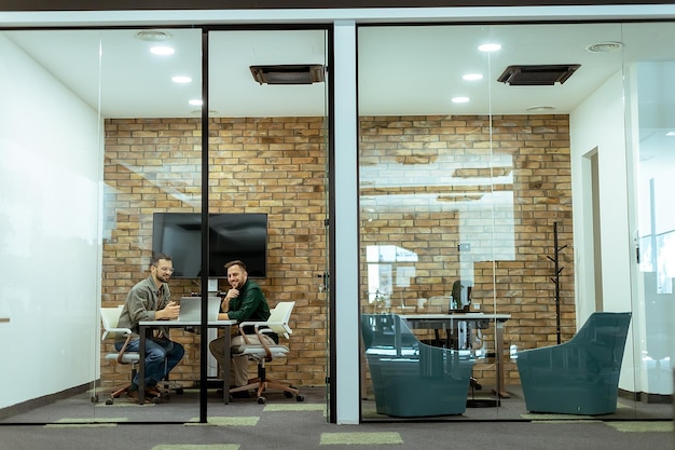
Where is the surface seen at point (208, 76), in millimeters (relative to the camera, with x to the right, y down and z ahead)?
(-985, -1137, 6461)

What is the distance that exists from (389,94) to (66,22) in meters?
2.45

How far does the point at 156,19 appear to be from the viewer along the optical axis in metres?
6.23

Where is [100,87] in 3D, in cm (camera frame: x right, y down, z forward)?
(-177, -102, 632)

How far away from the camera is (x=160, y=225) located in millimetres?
6203

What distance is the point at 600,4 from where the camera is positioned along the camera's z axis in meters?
6.19

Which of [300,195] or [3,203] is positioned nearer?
[3,203]

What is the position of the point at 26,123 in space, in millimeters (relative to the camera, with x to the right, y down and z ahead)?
(-2333, -760, 6340)

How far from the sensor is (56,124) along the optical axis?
20.7 feet

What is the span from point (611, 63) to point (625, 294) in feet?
5.61

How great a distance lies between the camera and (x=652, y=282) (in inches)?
241

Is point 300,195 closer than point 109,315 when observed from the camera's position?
No

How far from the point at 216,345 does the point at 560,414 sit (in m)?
2.81

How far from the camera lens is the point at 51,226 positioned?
6.23 metres

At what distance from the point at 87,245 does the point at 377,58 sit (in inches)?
99.8

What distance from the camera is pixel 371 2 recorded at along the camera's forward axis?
6180 millimetres

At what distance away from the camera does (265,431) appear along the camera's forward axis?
19.0 feet

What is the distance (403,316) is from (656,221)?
198cm

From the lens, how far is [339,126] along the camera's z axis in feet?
20.4

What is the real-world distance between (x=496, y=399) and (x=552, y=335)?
612 millimetres
